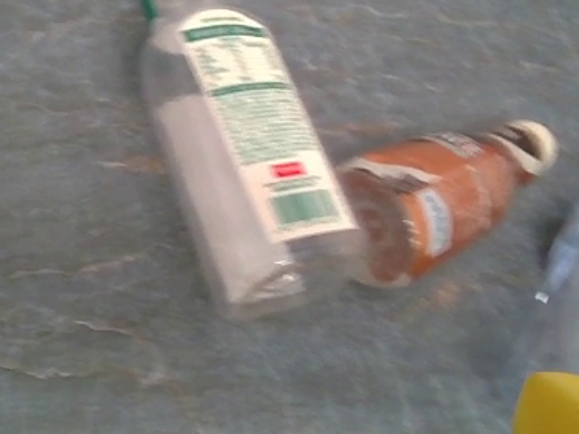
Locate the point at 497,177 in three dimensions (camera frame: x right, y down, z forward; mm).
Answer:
(97, -19, 303)

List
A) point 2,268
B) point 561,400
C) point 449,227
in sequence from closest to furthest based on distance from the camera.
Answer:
point 561,400
point 2,268
point 449,227

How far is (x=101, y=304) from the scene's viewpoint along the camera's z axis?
0.831 feet

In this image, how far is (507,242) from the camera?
0.362m

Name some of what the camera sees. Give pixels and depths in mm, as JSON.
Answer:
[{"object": "brown bottle", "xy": [437, 203], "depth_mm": 267}, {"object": "white-label bottle", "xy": [236, 168], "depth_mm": 234}]

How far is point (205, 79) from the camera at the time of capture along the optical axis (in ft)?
0.820

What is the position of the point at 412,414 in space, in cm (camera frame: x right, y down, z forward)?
(5.4, 8.8, 29.0)

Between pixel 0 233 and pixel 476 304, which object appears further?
pixel 476 304

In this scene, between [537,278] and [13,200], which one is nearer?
[13,200]

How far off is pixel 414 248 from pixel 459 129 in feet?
0.512

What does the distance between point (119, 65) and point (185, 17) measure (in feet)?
0.214

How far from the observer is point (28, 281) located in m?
0.245

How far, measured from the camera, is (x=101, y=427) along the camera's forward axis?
0.764 feet

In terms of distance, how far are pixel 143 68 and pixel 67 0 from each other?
81mm

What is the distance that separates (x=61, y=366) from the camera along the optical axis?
23.6cm

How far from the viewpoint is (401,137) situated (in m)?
0.368

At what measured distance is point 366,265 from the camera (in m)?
0.284

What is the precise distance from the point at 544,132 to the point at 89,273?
0.874ft
